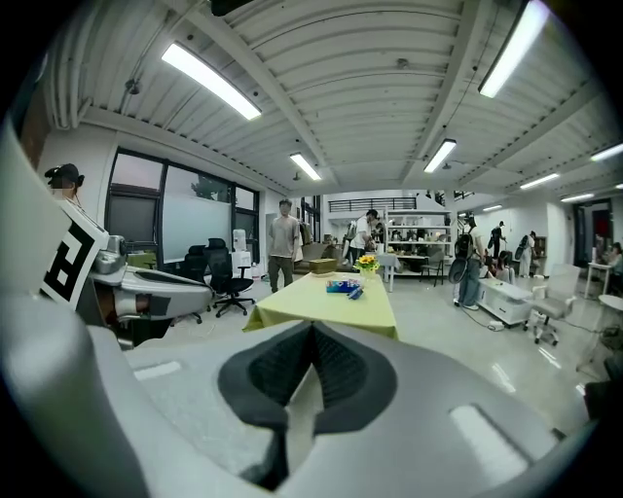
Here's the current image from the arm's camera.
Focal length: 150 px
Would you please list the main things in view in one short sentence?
In view are a table with a yellow-green cloth, yellow flowers, blue items, office chairs, shelves, windows, ceiling lights and several people.

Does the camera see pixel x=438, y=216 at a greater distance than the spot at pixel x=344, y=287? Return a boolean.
true

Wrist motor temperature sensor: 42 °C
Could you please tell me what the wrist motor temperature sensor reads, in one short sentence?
The wrist motor temperature sensor reads 42 °C.

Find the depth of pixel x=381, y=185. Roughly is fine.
~4.0 m

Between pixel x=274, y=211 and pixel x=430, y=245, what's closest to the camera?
pixel x=430, y=245

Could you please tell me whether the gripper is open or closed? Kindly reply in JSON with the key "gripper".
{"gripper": "closed"}

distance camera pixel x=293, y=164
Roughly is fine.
~3.3 m

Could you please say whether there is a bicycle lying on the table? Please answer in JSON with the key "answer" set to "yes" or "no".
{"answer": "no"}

